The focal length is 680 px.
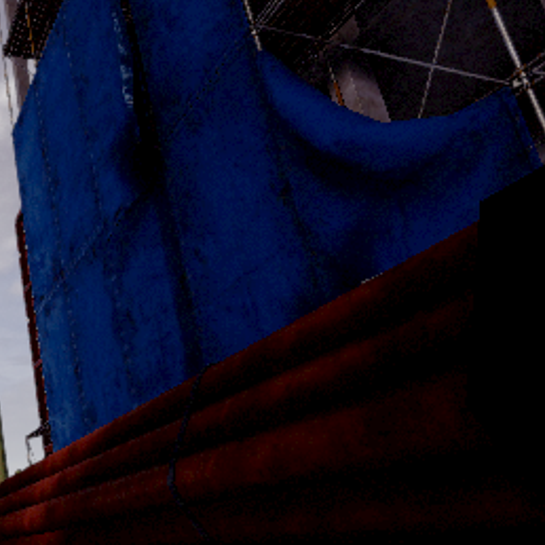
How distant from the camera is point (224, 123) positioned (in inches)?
516

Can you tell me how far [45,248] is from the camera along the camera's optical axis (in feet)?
76.1

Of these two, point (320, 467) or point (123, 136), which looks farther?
point (123, 136)

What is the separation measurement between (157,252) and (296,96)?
631 centimetres

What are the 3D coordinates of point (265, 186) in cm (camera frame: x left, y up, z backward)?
(18, 150, -1208)

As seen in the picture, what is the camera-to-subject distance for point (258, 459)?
1.75m

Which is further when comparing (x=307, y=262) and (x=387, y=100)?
(x=387, y=100)

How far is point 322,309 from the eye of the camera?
184 cm

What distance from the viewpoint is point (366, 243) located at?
979 cm

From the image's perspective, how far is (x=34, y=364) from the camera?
31509mm

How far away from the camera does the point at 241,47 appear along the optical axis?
12551 mm

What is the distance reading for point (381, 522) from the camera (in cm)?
154

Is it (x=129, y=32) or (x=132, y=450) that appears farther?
(x=129, y=32)

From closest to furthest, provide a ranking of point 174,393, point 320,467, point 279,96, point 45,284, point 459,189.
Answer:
point 320,467
point 174,393
point 459,189
point 279,96
point 45,284

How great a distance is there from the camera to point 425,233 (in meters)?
8.92

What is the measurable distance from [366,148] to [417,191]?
84 cm

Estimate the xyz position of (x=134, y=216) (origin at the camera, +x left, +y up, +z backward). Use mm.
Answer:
(3500, 1414, -16717)

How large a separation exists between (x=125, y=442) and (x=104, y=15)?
54.5ft

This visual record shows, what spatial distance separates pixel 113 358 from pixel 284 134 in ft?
30.4

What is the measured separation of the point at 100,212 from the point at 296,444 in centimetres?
1784

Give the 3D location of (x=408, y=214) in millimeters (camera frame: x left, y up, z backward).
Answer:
(-1703, 756, -9305)

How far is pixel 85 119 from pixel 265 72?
8.67m

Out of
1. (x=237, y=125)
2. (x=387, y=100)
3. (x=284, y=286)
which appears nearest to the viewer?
(x=284, y=286)
